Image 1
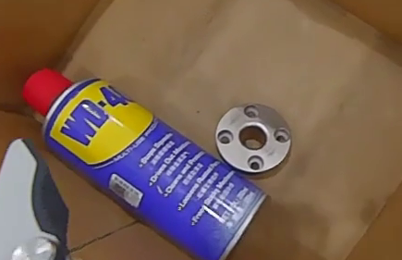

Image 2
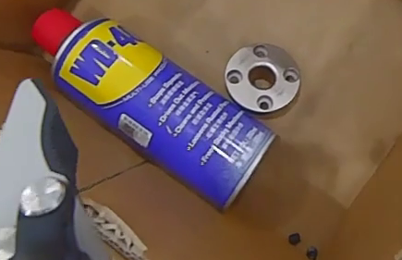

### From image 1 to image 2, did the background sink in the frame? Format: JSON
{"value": "no"}

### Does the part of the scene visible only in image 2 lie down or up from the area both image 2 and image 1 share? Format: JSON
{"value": "down"}

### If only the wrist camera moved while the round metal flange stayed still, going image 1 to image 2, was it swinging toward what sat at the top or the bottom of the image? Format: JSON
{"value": "the bottom"}

